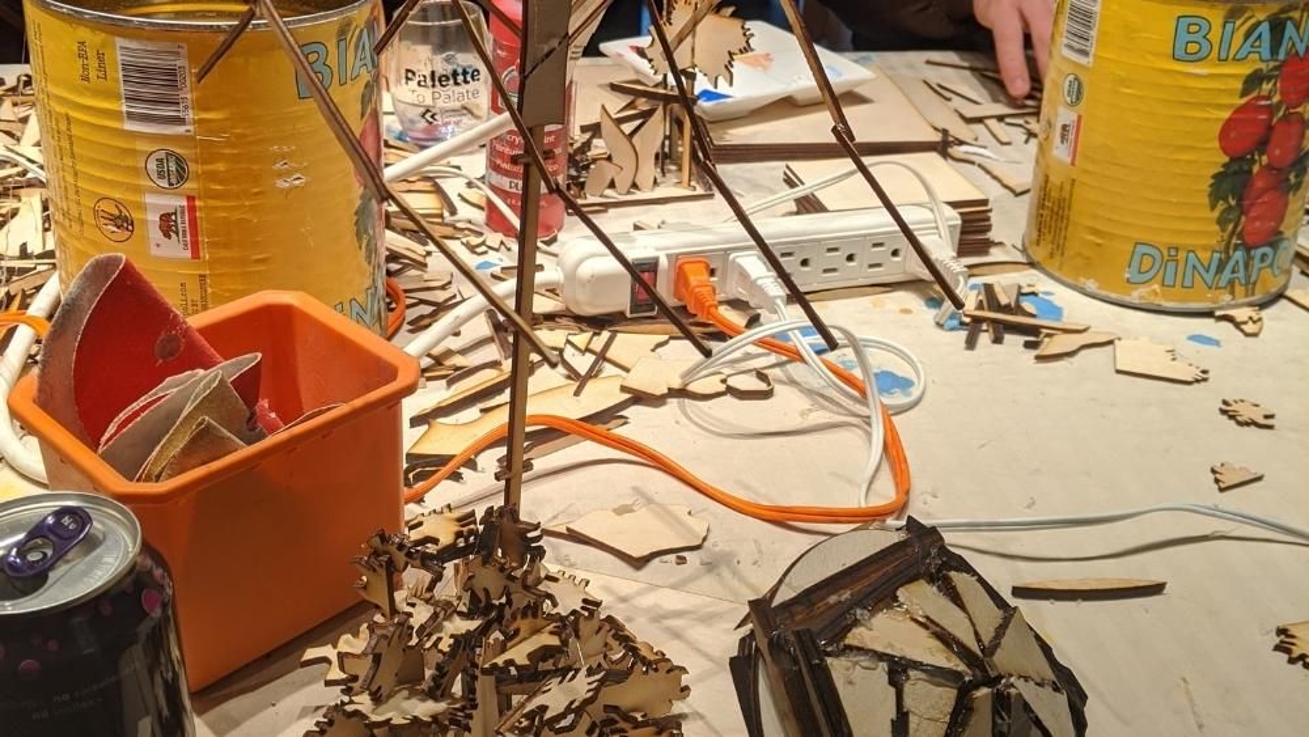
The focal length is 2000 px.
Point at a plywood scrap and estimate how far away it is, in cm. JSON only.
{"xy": [537, 405], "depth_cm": 108.5}
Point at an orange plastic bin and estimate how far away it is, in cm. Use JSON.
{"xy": [268, 488], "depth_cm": 86.3}
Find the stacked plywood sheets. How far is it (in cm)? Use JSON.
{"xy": [813, 127], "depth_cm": 142.6}
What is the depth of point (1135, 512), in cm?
101.0
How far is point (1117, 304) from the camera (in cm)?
121.7
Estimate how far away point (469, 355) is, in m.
1.14
